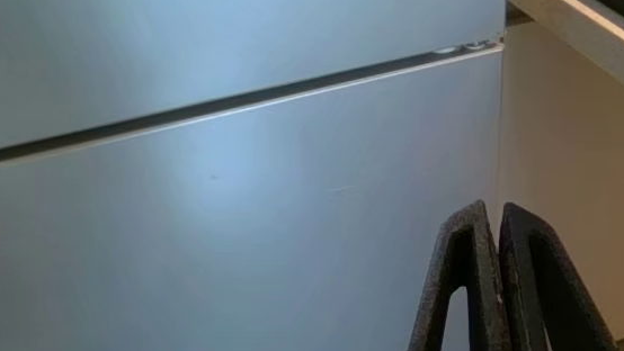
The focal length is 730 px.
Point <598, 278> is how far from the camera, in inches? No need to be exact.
45 inches
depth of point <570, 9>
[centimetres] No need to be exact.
72 centimetres
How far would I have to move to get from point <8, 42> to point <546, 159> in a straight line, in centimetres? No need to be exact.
66 centimetres
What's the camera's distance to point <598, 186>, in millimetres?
1043 millimetres
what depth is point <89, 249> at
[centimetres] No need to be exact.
77 centimetres
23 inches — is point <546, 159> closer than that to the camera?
No
